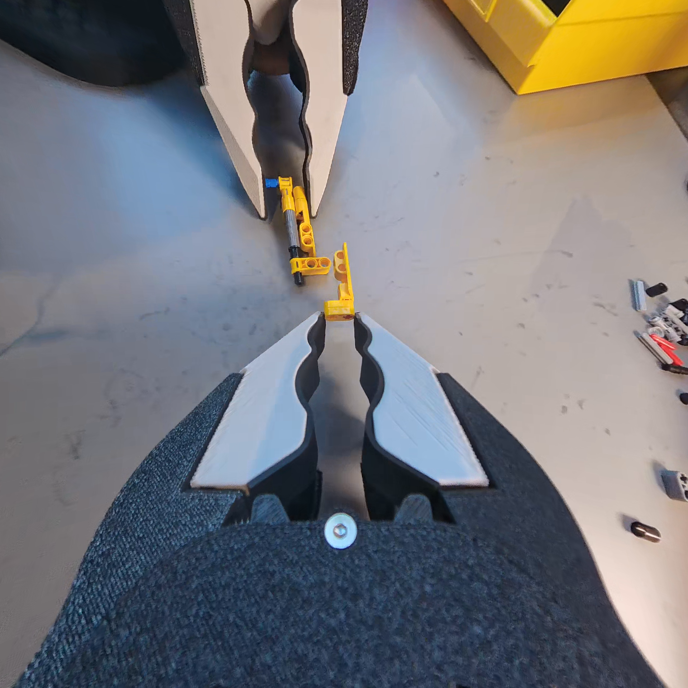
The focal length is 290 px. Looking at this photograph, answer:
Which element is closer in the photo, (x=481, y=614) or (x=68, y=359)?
(x=481, y=614)

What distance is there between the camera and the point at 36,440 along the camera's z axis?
13.1cm

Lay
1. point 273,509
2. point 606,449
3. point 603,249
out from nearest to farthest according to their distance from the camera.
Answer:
point 273,509 < point 606,449 < point 603,249

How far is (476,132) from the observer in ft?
0.787

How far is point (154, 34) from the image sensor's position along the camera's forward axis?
0.672ft

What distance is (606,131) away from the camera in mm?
262

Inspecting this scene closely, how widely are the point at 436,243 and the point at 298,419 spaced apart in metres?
0.167

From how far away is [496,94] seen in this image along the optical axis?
0.260 m

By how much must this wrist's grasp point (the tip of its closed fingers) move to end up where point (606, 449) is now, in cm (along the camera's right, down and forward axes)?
(14.9, 7.5, 1.2)

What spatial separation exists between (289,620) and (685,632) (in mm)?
221

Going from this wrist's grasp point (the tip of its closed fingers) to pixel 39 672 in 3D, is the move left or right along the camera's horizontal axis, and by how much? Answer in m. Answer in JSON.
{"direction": "left", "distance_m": 0.042}

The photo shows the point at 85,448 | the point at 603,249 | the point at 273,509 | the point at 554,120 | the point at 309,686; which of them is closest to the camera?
the point at 309,686

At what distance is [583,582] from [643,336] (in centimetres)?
21.4

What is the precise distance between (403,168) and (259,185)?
11.3 centimetres

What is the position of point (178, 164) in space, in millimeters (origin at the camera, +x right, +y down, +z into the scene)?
(-110, -119, 191)

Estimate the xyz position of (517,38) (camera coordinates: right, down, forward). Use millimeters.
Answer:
(138, -243, 230)

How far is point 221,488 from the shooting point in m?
0.063

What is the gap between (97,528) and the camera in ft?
0.406

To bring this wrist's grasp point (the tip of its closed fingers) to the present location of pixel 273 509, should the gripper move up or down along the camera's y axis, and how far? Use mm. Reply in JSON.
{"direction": "down", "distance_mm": 47}

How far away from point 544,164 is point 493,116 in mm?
61

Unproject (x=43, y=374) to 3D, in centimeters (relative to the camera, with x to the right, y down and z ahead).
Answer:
(-14.6, 1.5, 14.0)

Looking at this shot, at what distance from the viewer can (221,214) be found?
7.21 inches

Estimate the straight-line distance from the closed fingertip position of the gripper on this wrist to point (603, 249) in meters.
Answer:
0.211

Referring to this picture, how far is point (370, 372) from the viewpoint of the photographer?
0.341ft

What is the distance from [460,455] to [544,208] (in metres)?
0.237

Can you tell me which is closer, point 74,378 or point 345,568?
point 345,568
